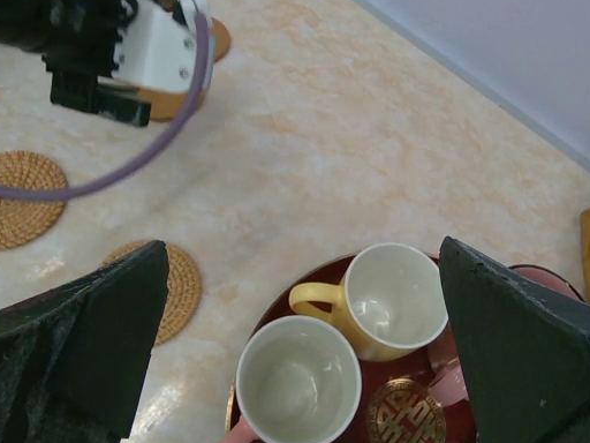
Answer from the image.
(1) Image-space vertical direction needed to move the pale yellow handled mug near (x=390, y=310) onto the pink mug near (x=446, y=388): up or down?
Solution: Down.
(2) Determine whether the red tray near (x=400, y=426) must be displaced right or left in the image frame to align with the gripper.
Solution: Left.
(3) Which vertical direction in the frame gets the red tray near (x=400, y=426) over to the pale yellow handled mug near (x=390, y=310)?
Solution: Up.
